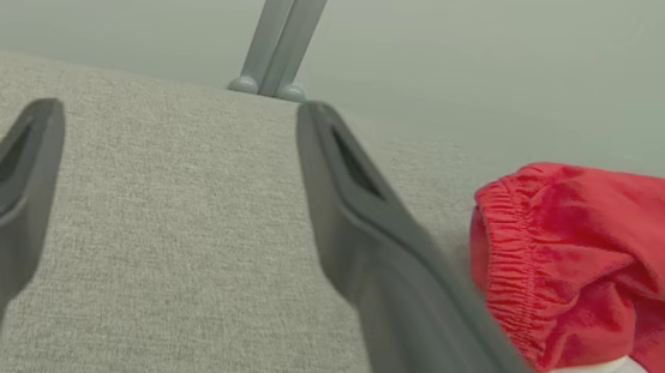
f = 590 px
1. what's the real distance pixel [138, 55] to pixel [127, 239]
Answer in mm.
495 millimeters.
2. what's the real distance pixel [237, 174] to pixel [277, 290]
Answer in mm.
86 millimeters.
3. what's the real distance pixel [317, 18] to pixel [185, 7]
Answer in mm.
170 millimeters.
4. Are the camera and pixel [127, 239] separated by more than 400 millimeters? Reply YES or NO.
NO.
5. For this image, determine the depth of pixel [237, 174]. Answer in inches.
13.6 inches.
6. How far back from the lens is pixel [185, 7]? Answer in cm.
68.2 centimeters.
